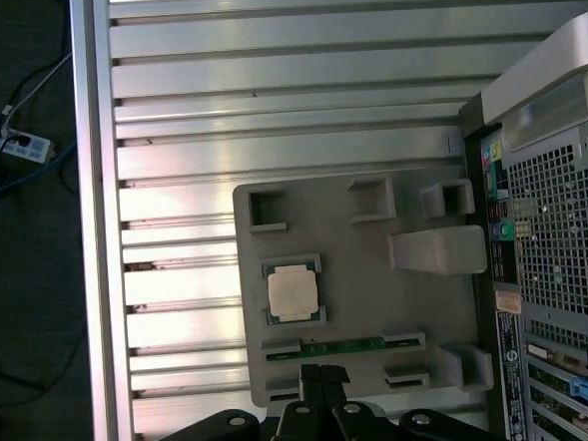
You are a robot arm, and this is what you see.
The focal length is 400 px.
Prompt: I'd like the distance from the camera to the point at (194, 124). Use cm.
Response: Somewhere near 38 centimetres.

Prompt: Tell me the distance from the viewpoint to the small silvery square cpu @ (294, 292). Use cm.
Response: Its depth is about 35 centimetres.

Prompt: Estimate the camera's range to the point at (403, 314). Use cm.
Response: Maybe 37 centimetres.

